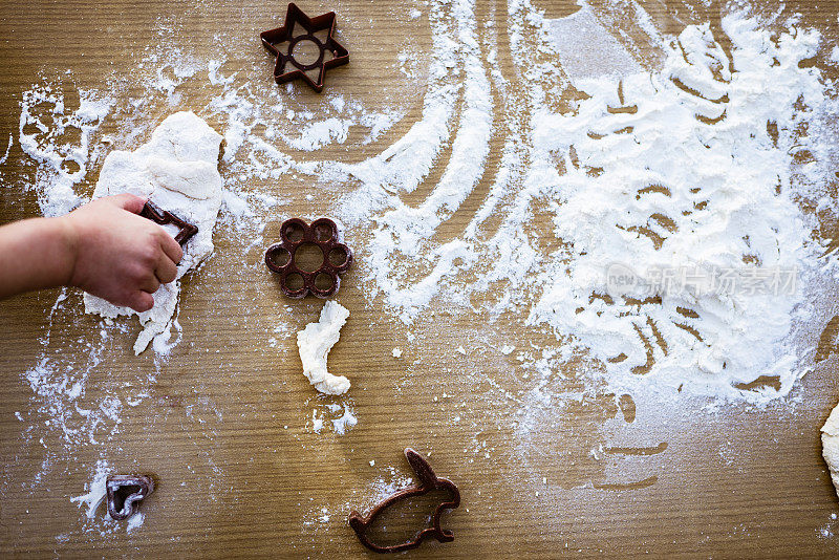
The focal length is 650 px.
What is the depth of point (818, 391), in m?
0.424
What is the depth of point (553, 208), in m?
0.424
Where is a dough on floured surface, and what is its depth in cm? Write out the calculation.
Pixel: (174, 193)
Edges: (138, 352), (185, 111)
Span in the image = sqrt((185 - 138)**2 + (352 - 111)**2) = 246 px
Physical span ~ 15.5 cm
Depth = focal length * physical span / span in the image = 650 * 15.5 / 246 = 41.0 cm
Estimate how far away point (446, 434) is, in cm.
41.2
